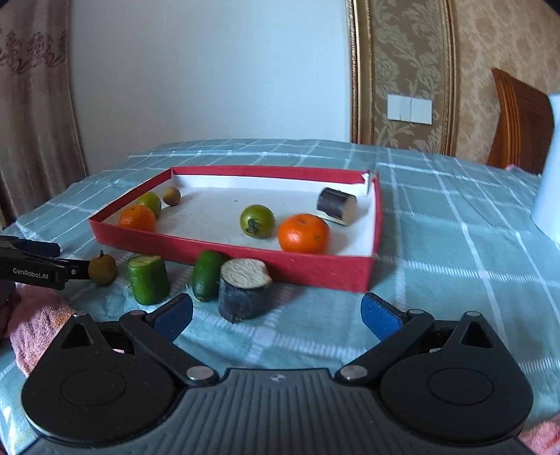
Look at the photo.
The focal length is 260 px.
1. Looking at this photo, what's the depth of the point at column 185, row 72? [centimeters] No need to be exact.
83 cm.
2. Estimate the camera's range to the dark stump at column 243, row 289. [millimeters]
162 mm.
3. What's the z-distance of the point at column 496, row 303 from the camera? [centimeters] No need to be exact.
16 cm.
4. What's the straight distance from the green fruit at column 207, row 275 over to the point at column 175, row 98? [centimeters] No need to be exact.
97 cm.
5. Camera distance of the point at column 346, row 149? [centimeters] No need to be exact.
58 cm.
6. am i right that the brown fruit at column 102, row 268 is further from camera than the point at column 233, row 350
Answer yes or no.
Yes.
